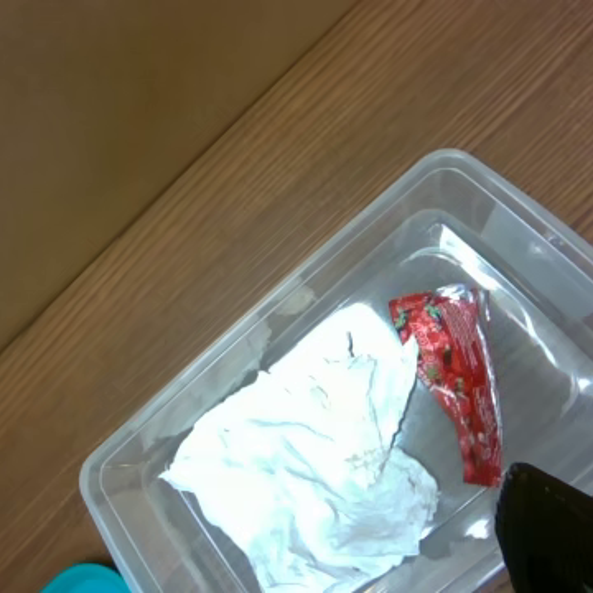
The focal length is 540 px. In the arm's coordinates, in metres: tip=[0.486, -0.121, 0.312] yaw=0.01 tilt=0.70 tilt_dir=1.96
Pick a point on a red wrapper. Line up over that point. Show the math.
Red wrapper: pixel (443, 315)
Where the gripper would land: (366, 433)
Offset right in the image: about 0.055 m
Offset up in the image: about 0.080 m
Image right, in the arm's axes = (cos(yaw), sin(yaw)) = (cos(0.01), sin(0.01)) = (1.000, 0.010)
Image up, in the arm's axes = (-sin(yaw), cos(yaw)) = (-0.010, 1.000)
Move = offset right * image right + offset up * image up = 0.055 * (1.000, 0.010) + 0.080 * (-0.010, 1.000) = (0.054, 0.081) m
New position = tip + move = (0.486, -0.121) + (0.054, 0.081) = (0.540, -0.040) m
Length of the move = sqrt(0.054^2 + 0.081^2) = 0.097 m
Already lined up (within 0.02 m)? 0.097 >= 0.02, so no
